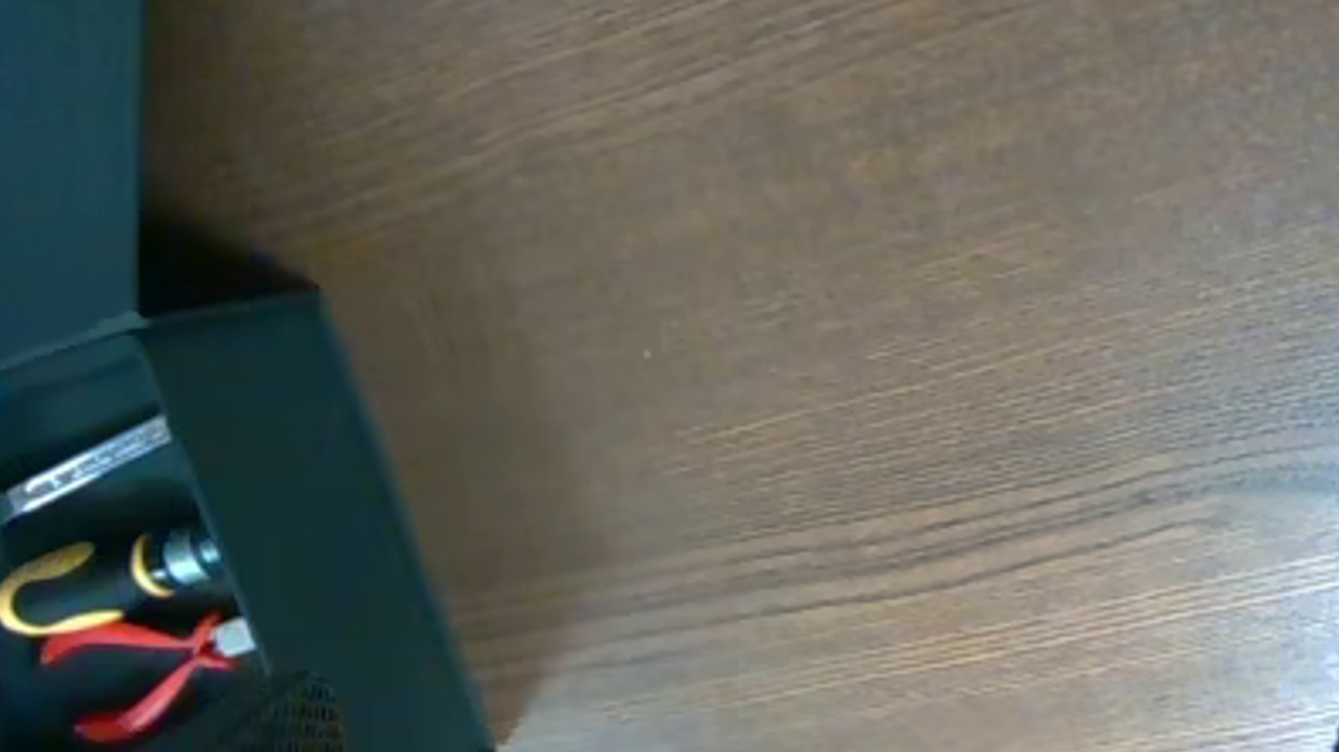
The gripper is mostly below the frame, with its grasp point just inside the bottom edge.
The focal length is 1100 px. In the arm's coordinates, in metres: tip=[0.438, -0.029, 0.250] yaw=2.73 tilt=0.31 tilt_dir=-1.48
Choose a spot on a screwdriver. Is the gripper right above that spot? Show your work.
Screwdriver: pixel (76, 587)
Going straight down, the gripper lands at: (968, 312)
Gap right in the picture ≈ -0.309 m
Gap up in the picture ≈ -0.102 m
Picture right, in the arm's axes = (cos(yaw), sin(yaw)) = (cos(2.73), sin(2.73)) = (-0.916, 0.400)
Picture up, in the arm's axes = (-sin(yaw), cos(yaw)) = (-0.400, -0.916)
Move = gap right * picture right + gap up * picture up = -0.309 * (-0.916, 0.400) + (-0.102) * (-0.400, -0.916) = (0.324, -0.030) m
New position = tip + move = (0.438, -0.029) + (0.324, -0.030) = (0.762, -0.059) m
Distance to move = sqrt(0.324^2 + (-0.030)^2) = 0.325 m
Lined up (within 0.02 m)? 0.325 >= 0.02, so no
